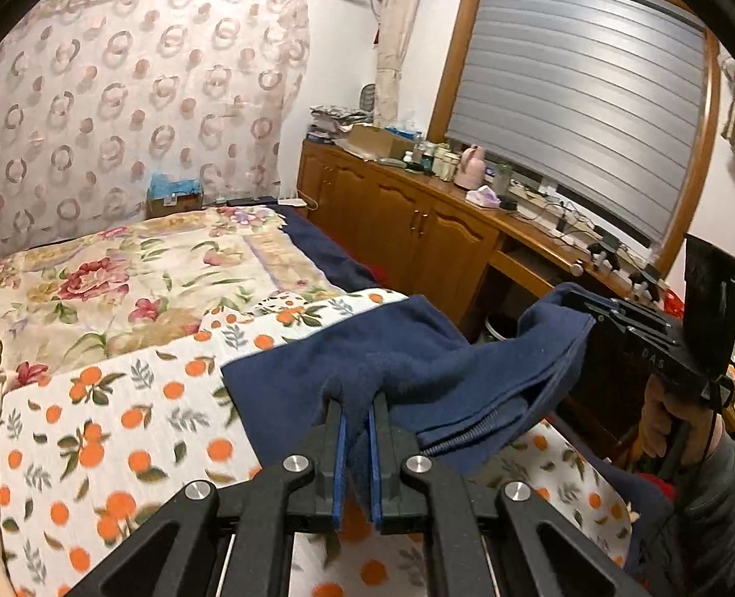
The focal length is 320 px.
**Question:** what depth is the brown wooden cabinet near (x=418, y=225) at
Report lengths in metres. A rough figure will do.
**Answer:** 1.42

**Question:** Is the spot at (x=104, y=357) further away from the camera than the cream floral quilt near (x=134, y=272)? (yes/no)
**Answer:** no

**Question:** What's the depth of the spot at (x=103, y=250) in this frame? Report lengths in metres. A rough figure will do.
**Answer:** 0.81

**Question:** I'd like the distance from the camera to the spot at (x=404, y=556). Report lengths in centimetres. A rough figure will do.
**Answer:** 17

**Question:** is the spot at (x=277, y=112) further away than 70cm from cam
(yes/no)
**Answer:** yes

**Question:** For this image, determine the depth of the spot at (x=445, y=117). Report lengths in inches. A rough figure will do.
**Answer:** 64

